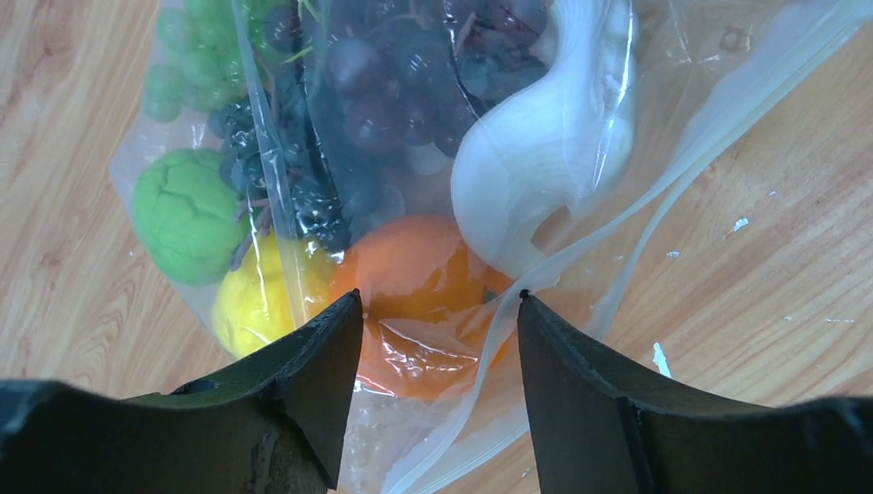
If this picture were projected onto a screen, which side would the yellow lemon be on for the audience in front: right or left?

Left.

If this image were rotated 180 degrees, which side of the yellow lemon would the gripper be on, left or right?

Left.

